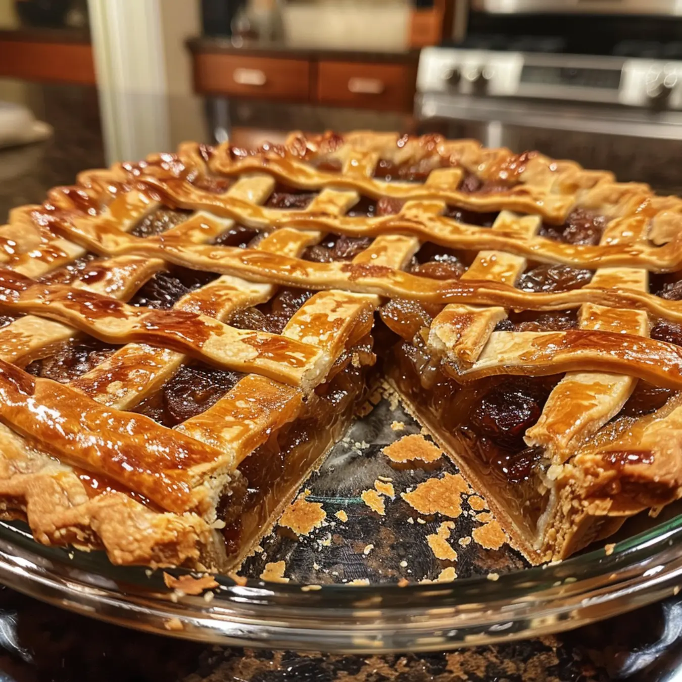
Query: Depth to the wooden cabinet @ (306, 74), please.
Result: Depth: 3.8 m.
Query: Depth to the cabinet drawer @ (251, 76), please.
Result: Depth: 3.9 m.
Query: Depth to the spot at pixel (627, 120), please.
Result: Depth: 3.3 m.
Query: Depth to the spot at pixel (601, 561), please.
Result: Depth: 1.5 m.
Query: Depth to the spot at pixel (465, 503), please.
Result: Depth: 1.7 m.
